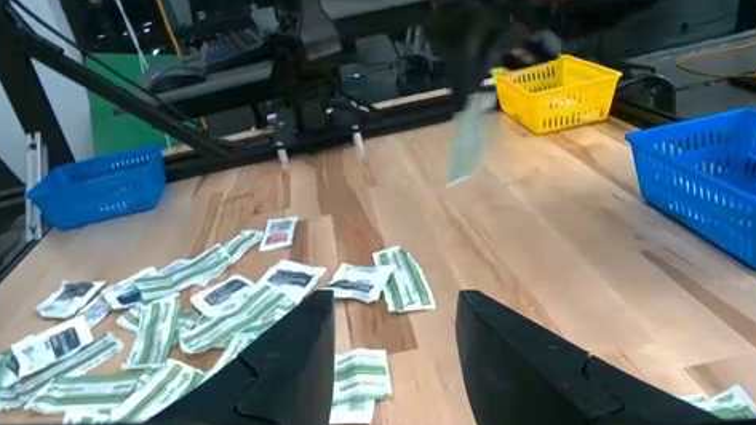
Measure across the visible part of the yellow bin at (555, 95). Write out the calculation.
Physical span: about 14.7 cm
Edges: (500, 105), (618, 81)
Apparent span = sqrt((618 - 500)^2 + (105 - 81)^2) = 120 px
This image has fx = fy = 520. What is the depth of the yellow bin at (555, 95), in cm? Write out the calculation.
Distance = focal length * physical span / apparent span = 520 * 14.7 / 120 = 63.7 cm
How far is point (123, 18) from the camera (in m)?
3.439
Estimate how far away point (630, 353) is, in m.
0.292
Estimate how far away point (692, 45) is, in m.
3.579
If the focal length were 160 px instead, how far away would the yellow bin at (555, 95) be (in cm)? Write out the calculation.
Distance = focal length * physical span / apparent span = 160 * 14.7 / 120 = 19.6 cm
